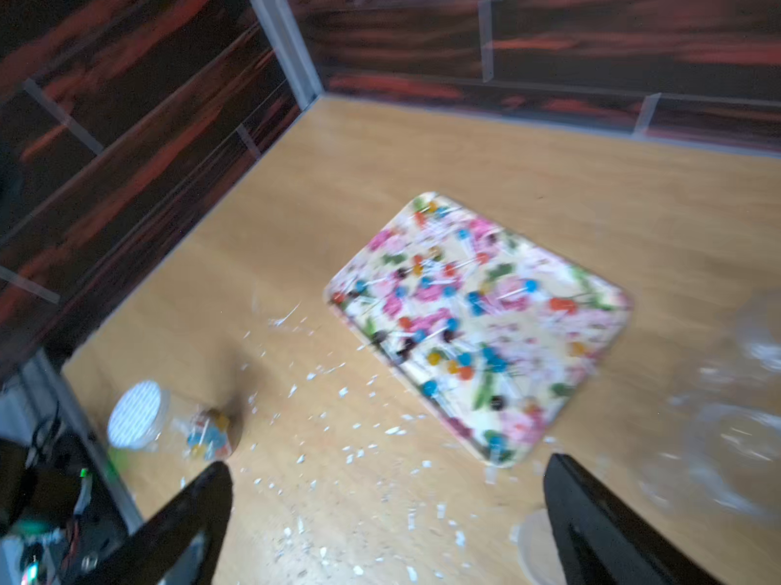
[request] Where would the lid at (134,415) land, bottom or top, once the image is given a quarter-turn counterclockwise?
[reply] bottom
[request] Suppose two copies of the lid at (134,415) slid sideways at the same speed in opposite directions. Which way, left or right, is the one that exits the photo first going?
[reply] left
